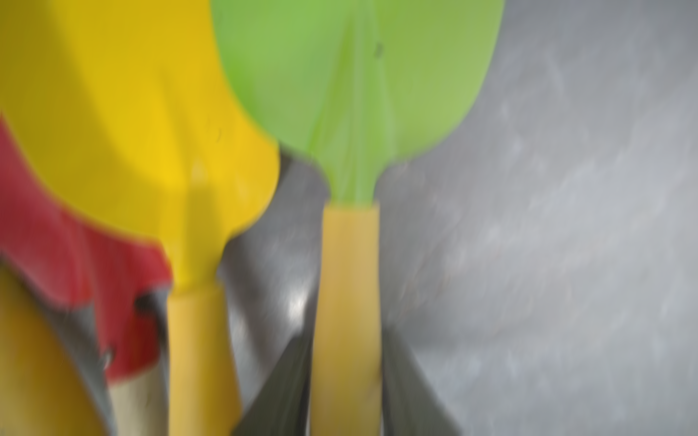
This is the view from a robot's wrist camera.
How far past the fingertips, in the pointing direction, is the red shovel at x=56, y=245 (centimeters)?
About 2.3 cm, forward only.
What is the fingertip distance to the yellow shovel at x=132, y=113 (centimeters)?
About 10.7 cm from the yellow shovel at x=132, y=113.
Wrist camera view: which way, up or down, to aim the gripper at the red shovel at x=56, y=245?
Up from the camera's view.
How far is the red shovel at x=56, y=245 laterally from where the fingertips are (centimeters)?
It comes to 12.3 cm left.
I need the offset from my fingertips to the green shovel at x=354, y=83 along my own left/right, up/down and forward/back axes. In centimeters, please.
0.2 cm right, 8.7 cm up and 1.4 cm forward, gripper frame.
